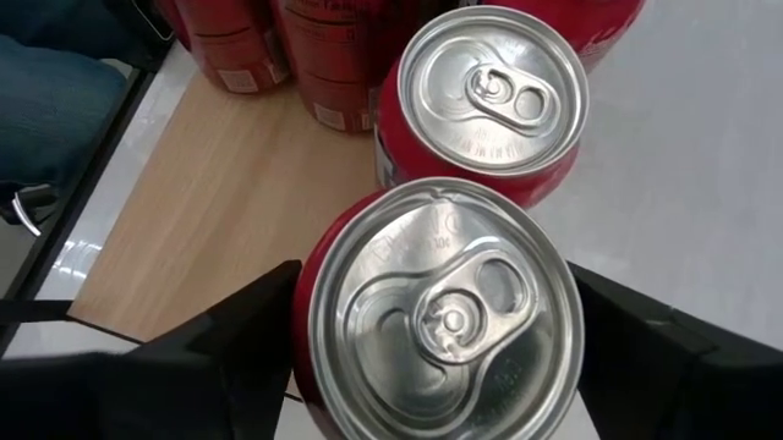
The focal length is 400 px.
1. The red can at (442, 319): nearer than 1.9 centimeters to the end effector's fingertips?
no
